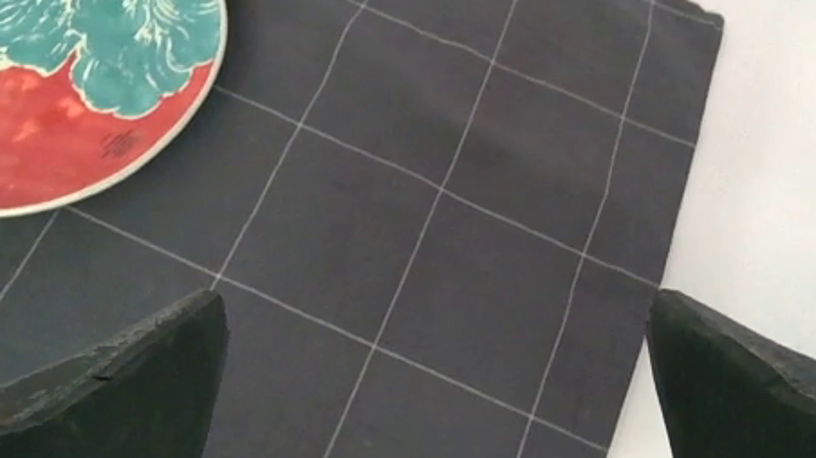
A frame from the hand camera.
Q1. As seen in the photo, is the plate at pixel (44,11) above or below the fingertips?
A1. above

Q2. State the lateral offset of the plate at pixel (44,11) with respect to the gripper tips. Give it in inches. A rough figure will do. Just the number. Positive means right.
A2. -8

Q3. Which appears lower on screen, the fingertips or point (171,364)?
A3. point (171,364)

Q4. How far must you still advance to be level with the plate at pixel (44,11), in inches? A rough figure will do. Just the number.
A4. 10

